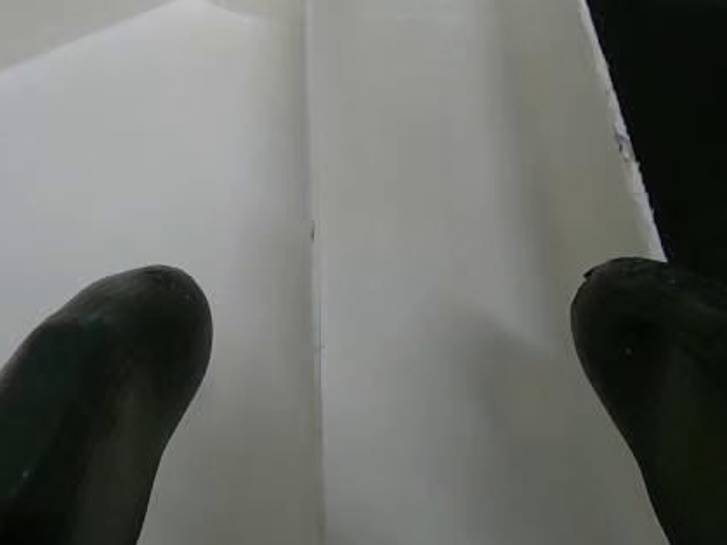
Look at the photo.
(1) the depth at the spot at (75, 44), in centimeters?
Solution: ~17.5 centimetres
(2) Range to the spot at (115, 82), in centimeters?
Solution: ~17.0 centimetres
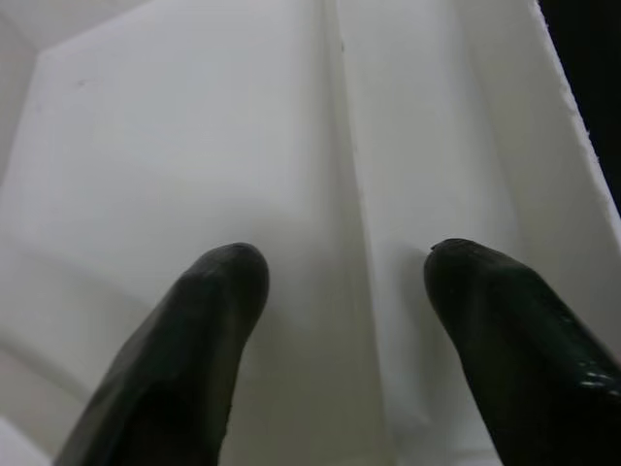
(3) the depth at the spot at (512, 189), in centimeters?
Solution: ~11.6 centimetres
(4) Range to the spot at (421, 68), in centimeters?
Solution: ~14.8 centimetres
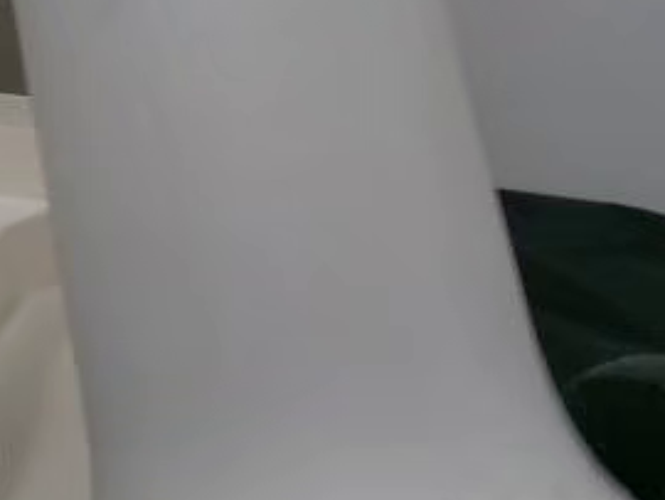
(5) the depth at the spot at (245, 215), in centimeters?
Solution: ~6.3 centimetres
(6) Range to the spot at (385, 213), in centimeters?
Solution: ~6.6 centimetres
